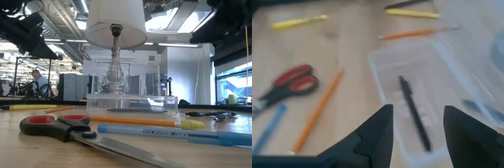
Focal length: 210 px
How far ahead, along the approach direction, is the black pen at (412, 112) from the gripper fingers? Report lengths in mm. Roughly is fine. Don't use digits.
One hundred eighty-seven millimetres.
